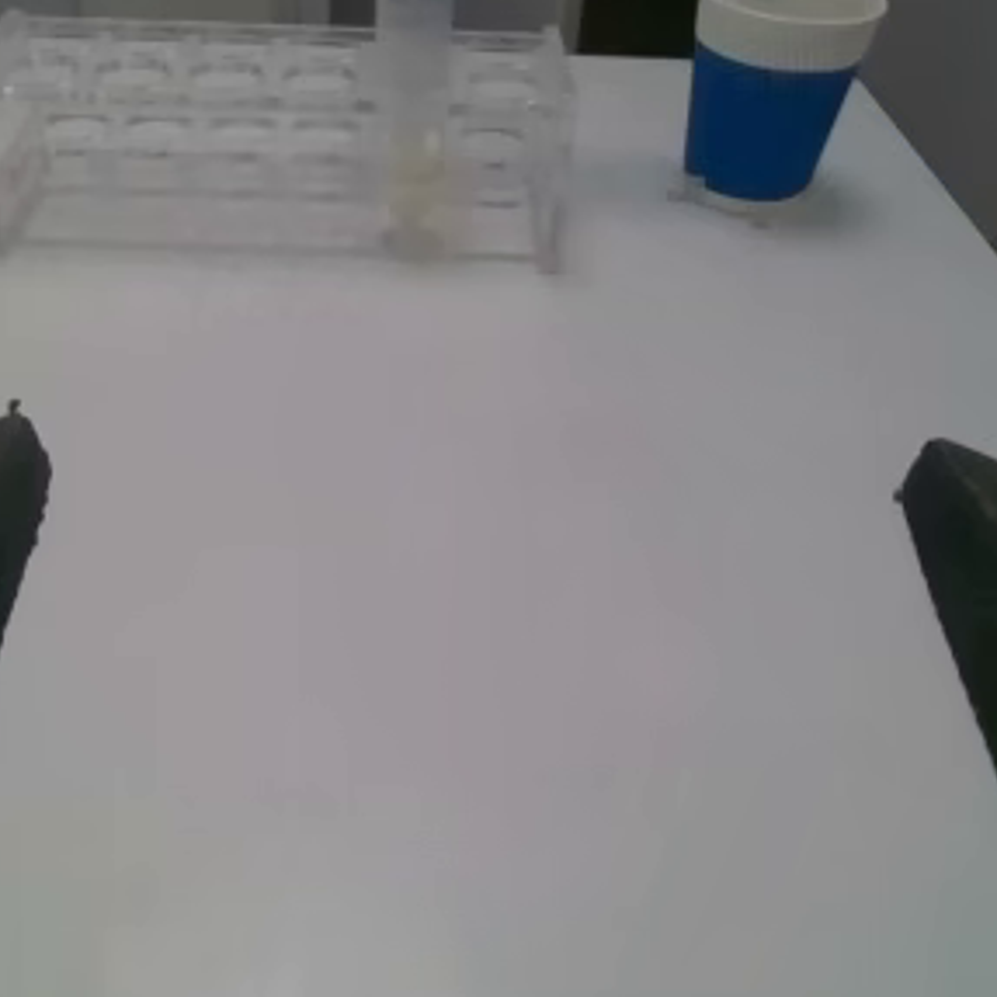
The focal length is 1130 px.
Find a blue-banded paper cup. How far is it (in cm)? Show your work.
Position in the image: (786, 33)
Endpoints: (694, 79), (846, 92)
Apparent size = sqrt((846 - 694)^2 + (92 - 79)^2) = 153 px
Actual size: about 6.4 cm
Depth = focal length * actual size / apparent size = 1130 * 6.4 / 153 = 47.3 cm
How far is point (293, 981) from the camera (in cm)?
24.9
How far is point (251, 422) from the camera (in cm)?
39.3
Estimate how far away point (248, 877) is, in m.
0.267
